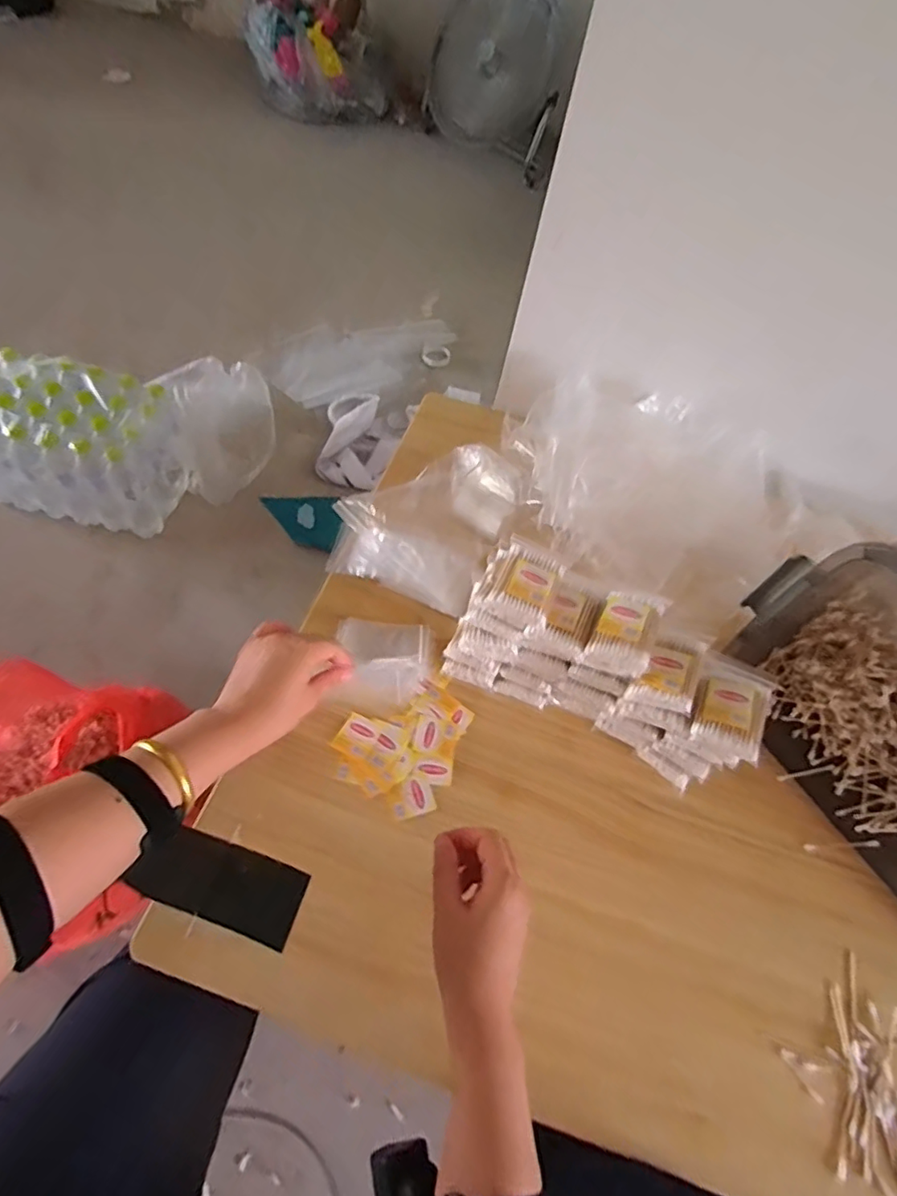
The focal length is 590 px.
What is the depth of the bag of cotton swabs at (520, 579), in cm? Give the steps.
Edges: (534, 545), (499, 622)
Actual size ≈ 8.4 cm
Apparent size = √((534 − 499)² + (622 − 545)²) = 85 px
Distance = focal length × actual size ÷ apparent size = 590 × 8.4 ÷ 85 = 58.3 cm
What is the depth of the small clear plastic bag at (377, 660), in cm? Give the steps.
Edges: (335, 638), (430, 638)
Actual size ≈ 10.4 cm
Apparent size = 430 − 335 = 95 px
Distance = focal length × actual size ÷ apparent size = 590 × 10.4 ÷ 95 = 64.6 cm
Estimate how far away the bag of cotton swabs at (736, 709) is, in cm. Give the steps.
Edges: (750, 670), (727, 764)
Actual size ≈ 9.1 cm
Apparent size = √((750 − 727)² + (764 − 670)²) = 97 px
Distance = focal length × actual size ÷ apparent size = 590 × 9.1 ÷ 97 = 55.4 cm
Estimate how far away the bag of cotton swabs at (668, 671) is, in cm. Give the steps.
Edges: (674, 637), (656, 709)
Actual size ≈ 7.0 cm
Apparent size = √((674 − 656)² + (709 − 637)²) = 74 px
Distance = focal length × actual size ÷ apparent size = 590 × 7.0 ÷ 74 = 55.8 cm
